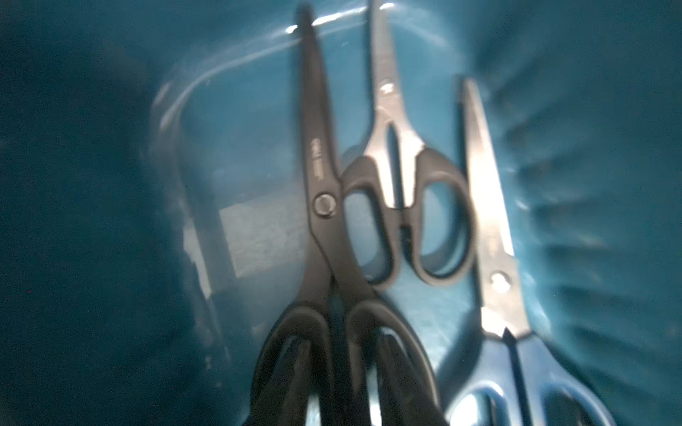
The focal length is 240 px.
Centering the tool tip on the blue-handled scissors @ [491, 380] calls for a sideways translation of 0.060 metres to the right.
